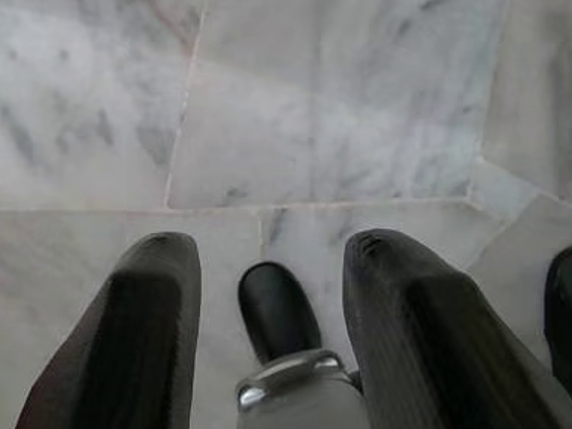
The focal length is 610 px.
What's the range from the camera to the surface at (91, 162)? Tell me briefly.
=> Looks like 26.4 inches.
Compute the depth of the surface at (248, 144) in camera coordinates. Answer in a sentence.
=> The camera is 26.2 inches from the surface at (248, 144).
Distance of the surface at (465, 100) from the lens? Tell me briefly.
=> Maybe 26.3 inches.
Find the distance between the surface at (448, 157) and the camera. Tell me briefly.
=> Close to 26.3 inches.
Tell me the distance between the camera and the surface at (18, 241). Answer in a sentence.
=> I'd say 26.4 inches.
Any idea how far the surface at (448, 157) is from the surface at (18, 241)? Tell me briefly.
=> approx 19.3 inches
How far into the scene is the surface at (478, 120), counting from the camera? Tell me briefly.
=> 26.3 inches, roughly.
